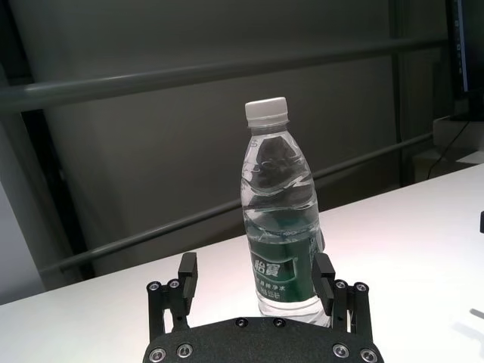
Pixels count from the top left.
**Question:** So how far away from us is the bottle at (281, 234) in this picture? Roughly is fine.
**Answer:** Estimated at 223 millimetres.

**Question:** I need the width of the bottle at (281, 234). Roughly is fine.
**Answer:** 59 millimetres, roughly.

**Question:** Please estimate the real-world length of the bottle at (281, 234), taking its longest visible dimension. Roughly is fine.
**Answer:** Around 169 millimetres long.

